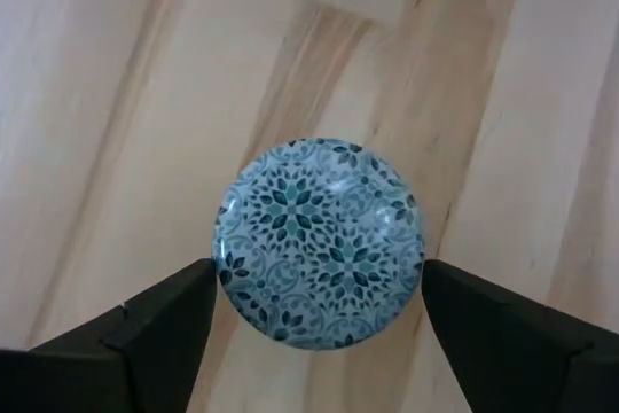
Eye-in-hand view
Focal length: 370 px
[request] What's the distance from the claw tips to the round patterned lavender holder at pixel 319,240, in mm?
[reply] 11 millimeters.
